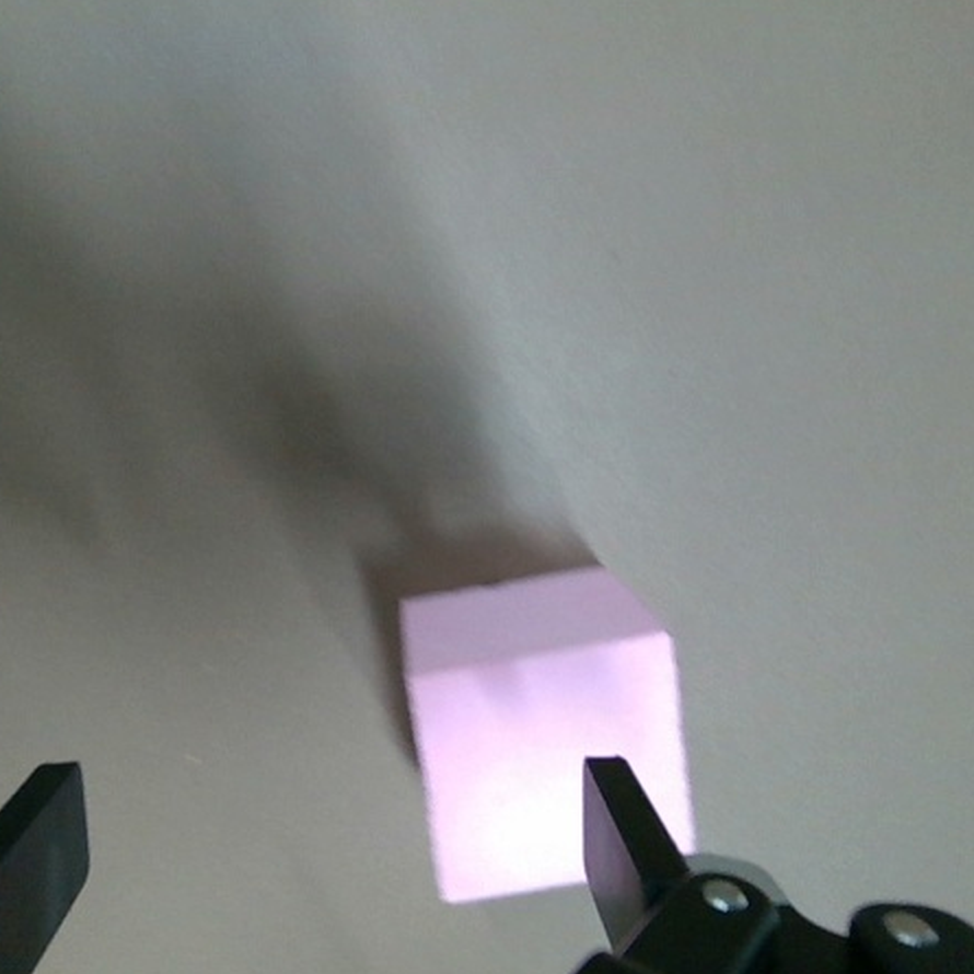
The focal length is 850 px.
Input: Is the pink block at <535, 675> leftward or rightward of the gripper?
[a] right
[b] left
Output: [a]
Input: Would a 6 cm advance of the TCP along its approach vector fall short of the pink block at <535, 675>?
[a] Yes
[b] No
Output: [b]
